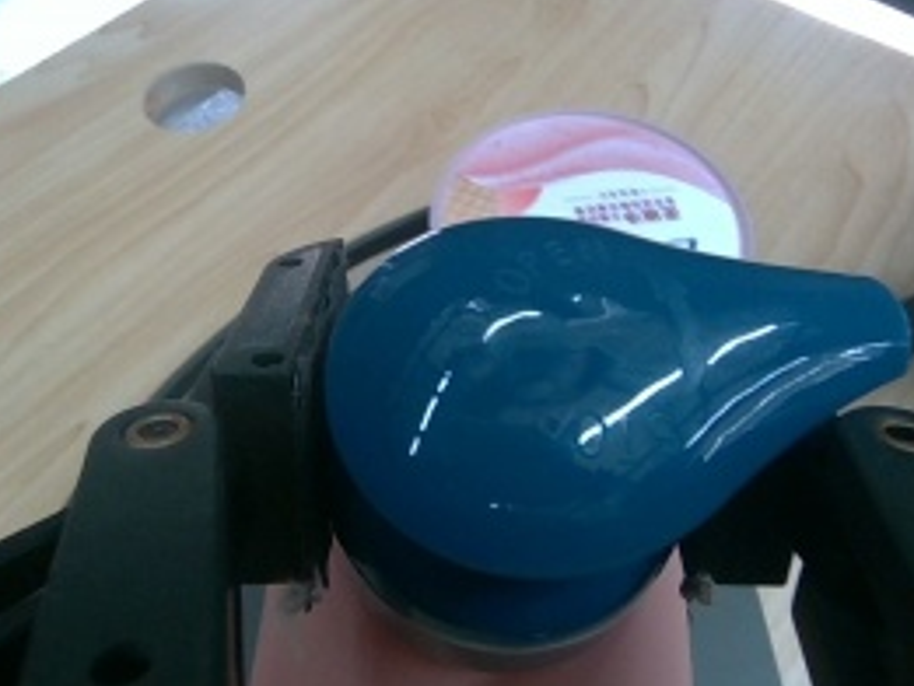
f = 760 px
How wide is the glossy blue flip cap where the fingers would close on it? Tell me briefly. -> Around 2.0 in, I'd say.
